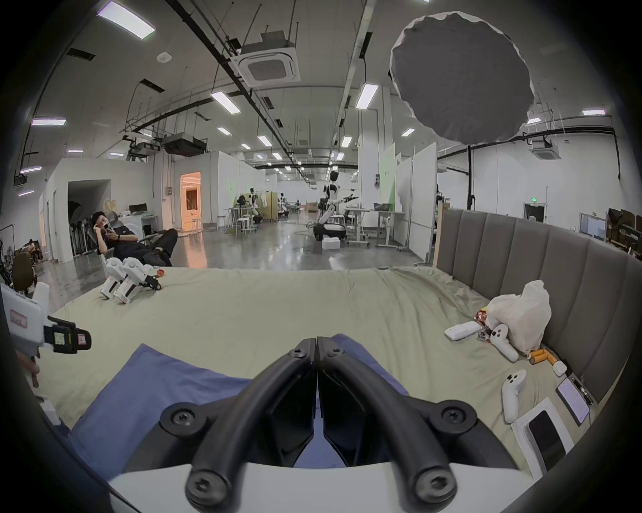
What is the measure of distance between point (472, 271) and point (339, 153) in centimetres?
733.8

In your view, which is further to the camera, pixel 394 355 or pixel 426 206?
pixel 426 206

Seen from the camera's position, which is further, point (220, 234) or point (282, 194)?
point (282, 194)

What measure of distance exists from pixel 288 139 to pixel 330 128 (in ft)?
6.16

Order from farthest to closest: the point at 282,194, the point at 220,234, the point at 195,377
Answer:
the point at 282,194 > the point at 220,234 > the point at 195,377

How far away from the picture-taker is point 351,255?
10.138 feet

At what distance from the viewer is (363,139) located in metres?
5.17

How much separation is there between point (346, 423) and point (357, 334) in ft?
1.46

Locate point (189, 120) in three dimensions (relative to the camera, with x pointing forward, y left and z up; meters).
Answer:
(4.429, 4.614, 4.813)

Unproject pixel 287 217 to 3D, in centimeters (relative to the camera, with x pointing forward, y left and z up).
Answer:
(693.1, 126.8, 146.8)

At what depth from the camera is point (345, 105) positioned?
498.9 centimetres

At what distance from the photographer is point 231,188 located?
256.34 inches

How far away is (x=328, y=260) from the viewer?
2862 millimetres

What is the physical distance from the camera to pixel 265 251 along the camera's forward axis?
11.345ft

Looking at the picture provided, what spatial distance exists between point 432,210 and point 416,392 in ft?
8.42

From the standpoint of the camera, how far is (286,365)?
7.4 centimetres

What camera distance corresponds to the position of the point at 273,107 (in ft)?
17.33

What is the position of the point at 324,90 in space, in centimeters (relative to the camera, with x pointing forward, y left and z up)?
(452.1, -9.0, 533.5)

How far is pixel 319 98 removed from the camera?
16.048 ft

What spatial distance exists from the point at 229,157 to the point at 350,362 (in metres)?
8.04

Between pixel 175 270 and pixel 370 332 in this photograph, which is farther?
pixel 175 270

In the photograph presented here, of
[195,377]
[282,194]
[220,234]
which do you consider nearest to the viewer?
[195,377]

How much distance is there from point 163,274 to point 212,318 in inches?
24.04
